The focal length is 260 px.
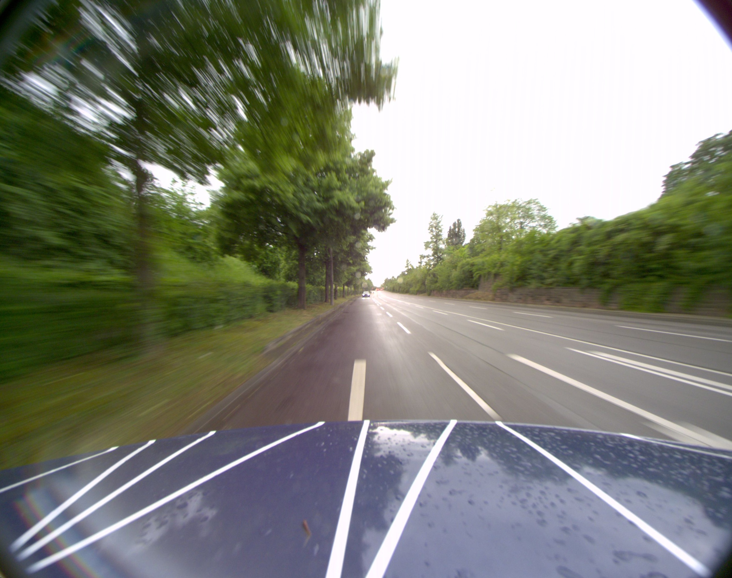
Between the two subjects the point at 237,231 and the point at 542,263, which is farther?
the point at 542,263

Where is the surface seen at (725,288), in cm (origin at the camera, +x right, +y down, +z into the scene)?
(1284, -14, 921)

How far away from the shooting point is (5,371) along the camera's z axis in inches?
112

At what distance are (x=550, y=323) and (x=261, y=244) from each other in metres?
15.7

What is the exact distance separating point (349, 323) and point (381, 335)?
12.7 ft

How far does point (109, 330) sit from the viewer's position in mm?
4169

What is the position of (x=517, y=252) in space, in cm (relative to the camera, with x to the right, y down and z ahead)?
(1291, -338, 2207)

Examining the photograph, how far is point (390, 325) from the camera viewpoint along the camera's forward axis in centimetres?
1222

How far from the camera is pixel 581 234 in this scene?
16242mm

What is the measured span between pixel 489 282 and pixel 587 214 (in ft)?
37.0

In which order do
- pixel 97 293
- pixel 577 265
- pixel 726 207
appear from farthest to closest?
pixel 577 265 > pixel 726 207 > pixel 97 293

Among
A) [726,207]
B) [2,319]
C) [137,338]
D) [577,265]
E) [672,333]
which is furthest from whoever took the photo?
[577,265]

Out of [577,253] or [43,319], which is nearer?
[43,319]

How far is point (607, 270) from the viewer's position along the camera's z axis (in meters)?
14.4

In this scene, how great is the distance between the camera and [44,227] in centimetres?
791

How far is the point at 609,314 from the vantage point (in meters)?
12.7

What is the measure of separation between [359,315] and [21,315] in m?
14.2

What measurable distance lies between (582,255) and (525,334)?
11.2m

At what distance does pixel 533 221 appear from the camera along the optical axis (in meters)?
39.6

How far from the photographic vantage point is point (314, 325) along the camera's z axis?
36.8 feet

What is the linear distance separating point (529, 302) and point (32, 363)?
23367mm

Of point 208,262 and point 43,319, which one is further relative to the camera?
point 208,262

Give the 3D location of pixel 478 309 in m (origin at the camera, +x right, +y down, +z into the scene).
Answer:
(8.47, 1.32, 19.59)
